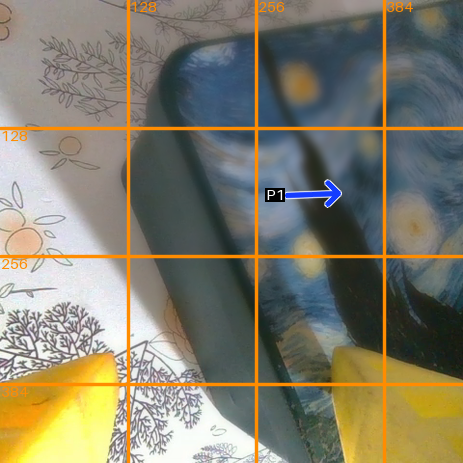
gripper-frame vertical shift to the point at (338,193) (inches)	up: 1.5
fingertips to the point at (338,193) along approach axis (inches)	1.0
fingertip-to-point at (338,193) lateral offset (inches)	right: 1.2
